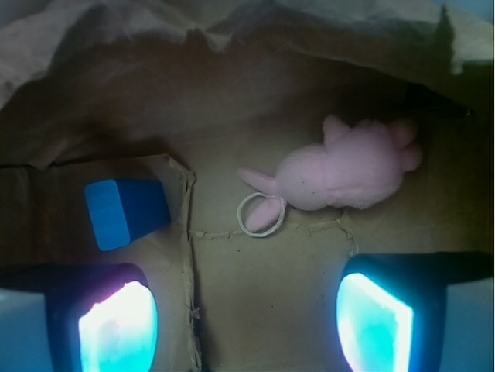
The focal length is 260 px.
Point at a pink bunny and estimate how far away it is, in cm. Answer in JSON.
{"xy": [356, 170], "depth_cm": 11.8}
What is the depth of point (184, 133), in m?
0.16
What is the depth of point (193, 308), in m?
0.16
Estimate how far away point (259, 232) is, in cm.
16.2
